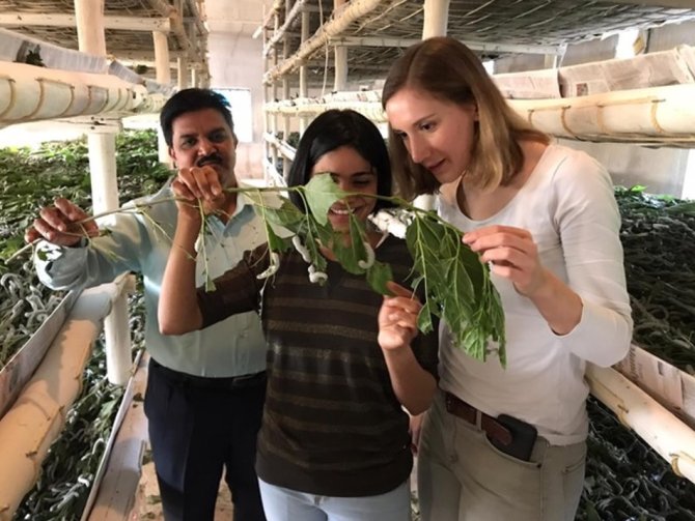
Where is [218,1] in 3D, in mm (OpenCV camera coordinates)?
(-2425, -4870, 11094)

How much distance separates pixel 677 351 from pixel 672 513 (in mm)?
454

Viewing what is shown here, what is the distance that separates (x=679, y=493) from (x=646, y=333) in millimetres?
495

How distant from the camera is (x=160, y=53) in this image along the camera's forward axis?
14.5 ft

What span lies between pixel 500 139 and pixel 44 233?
0.73 metres

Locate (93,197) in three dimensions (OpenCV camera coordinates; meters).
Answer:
(-0.92, -0.23, 2.15)

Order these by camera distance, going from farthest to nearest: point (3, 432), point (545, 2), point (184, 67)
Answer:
point (184, 67) > point (545, 2) > point (3, 432)

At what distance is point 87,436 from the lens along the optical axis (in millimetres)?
2039

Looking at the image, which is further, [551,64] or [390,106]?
[551,64]

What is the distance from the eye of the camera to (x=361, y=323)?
93cm

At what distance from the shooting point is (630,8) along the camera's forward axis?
2.47 meters

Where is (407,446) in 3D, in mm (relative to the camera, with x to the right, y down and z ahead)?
(101, 318, 1005)

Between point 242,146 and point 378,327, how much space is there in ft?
39.1

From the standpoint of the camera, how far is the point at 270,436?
984 millimetres

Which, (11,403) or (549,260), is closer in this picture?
(549,260)

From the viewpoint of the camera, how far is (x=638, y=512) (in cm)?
138

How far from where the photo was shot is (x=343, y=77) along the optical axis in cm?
376

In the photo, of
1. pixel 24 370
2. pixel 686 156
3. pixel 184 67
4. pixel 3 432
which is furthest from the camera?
pixel 184 67

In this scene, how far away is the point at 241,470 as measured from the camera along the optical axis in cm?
144

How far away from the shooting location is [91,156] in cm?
210

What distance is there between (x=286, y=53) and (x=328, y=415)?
20.2ft

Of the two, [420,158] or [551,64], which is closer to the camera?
[420,158]

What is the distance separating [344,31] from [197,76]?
6.25 meters
